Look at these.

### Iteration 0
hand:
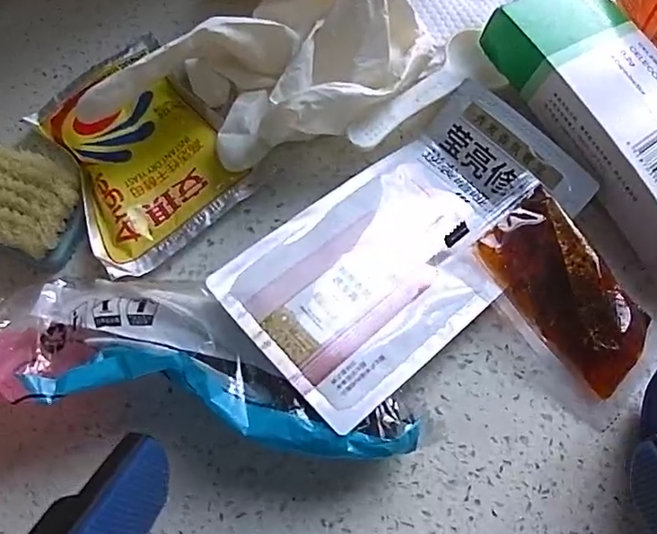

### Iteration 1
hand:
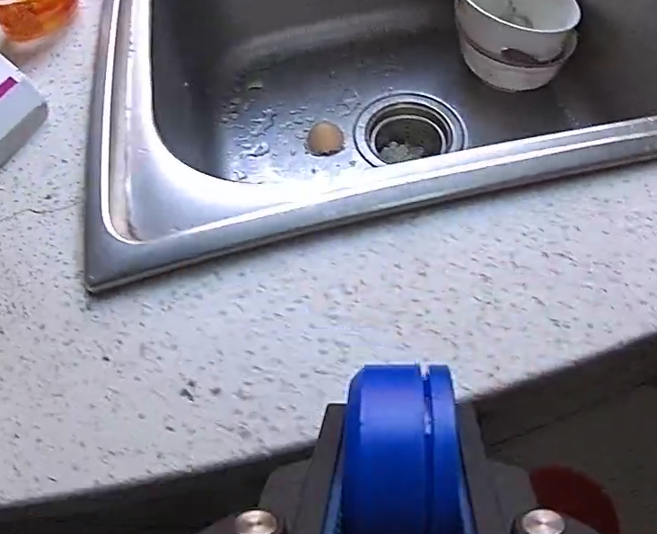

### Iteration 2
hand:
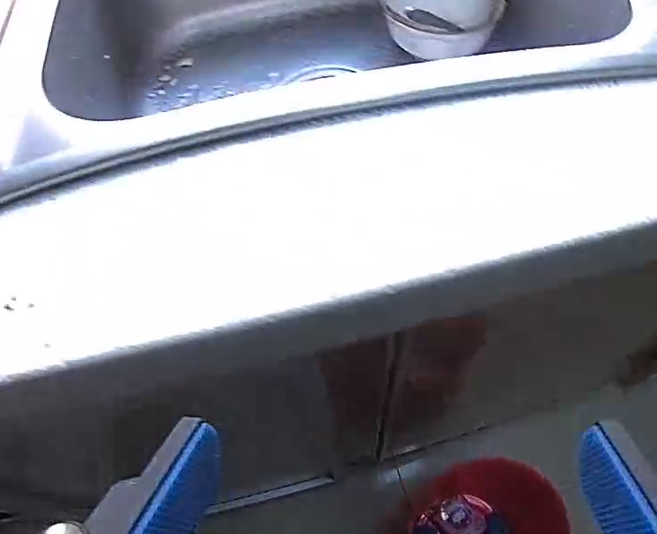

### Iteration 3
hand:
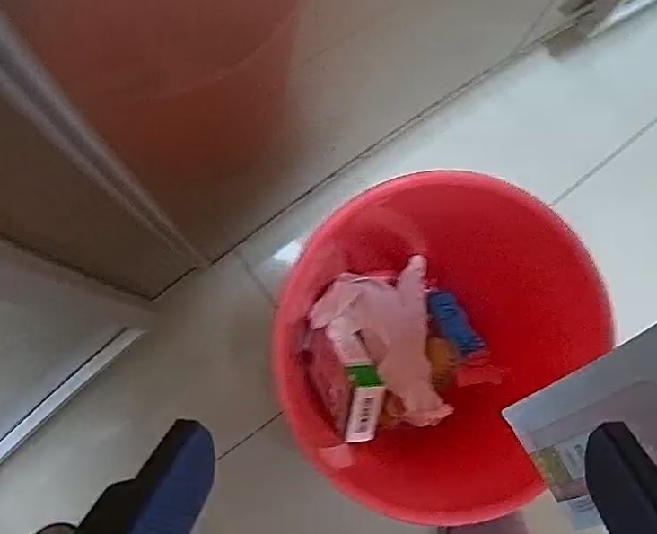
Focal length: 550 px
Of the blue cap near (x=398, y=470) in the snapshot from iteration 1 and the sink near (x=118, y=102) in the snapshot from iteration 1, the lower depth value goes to the blue cap.
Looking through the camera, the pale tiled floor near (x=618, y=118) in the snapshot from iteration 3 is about 55.7 cm away.
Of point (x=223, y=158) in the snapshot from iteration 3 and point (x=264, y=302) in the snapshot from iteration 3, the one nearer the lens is point (x=223, y=158) in the snapshot from iteration 3.
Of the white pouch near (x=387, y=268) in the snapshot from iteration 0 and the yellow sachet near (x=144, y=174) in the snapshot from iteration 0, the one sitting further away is the yellow sachet.
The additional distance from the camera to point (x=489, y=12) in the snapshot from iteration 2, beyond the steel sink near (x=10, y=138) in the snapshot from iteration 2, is 20.0 cm.
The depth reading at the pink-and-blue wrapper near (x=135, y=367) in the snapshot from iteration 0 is 14.7 cm.
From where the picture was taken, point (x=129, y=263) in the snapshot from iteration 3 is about 34.1 cm away.
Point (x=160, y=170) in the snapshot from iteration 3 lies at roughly 25.3 cm from the camera.
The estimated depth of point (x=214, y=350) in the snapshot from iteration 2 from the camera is 20.0 cm.
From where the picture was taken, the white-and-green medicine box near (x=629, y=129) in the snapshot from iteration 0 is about 16.5 cm away.
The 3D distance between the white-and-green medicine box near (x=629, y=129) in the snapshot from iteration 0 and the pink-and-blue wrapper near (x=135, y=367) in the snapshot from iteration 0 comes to 17.5 cm.
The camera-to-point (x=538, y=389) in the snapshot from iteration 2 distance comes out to 66.1 cm.
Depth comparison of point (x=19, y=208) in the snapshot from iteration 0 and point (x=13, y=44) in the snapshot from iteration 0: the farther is point (x=13, y=44) in the snapshot from iteration 0.
